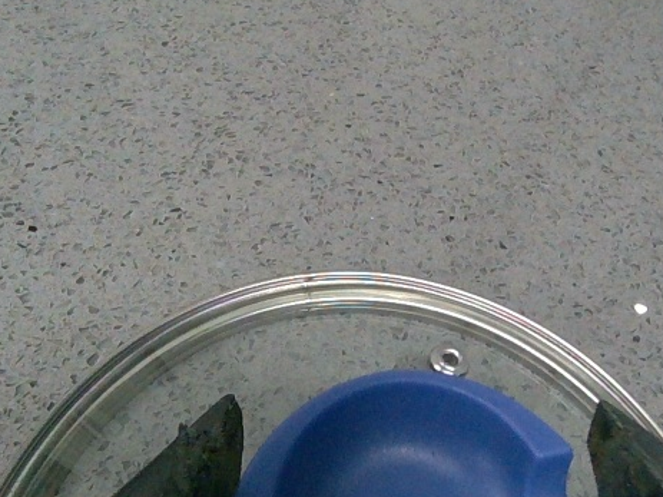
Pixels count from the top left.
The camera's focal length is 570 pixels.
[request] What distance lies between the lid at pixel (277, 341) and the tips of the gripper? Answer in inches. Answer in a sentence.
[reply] Right now, the lid at pixel (277, 341) is 2.3in from the gripper tips.
